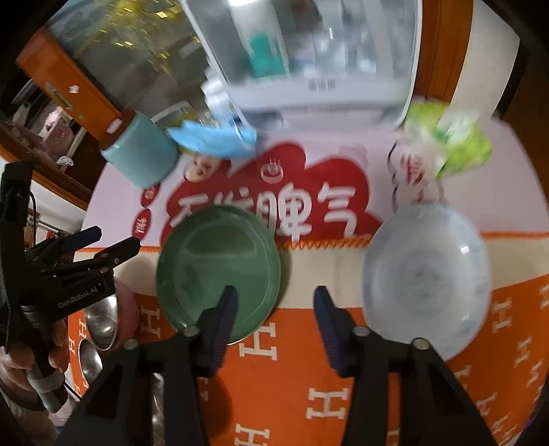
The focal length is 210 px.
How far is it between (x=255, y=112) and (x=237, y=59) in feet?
0.279

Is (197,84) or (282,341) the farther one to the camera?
(197,84)

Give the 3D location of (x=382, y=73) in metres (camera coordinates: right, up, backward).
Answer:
(0.126, 0.193, -0.168)

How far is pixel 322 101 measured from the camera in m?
0.214

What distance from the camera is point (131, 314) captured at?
229mm

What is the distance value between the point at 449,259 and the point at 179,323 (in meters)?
0.346

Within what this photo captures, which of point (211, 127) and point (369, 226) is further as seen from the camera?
point (211, 127)

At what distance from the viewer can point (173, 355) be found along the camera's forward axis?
0.194 feet

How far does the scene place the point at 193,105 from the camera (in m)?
0.372

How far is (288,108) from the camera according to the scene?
242 millimetres

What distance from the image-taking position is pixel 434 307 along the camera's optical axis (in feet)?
0.581

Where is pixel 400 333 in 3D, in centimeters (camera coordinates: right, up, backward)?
(13.4, -10.4, -17.6)

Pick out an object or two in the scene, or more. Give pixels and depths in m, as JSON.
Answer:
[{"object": "green plate", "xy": [220, 271], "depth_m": 0.252}, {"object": "pale blue-white plate", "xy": [425, 274], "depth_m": 0.192}]

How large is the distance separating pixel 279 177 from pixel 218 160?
0.388 ft

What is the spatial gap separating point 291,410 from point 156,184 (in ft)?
1.392

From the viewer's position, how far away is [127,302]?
22.7cm

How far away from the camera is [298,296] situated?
0.228 meters

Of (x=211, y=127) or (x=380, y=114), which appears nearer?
(x=380, y=114)
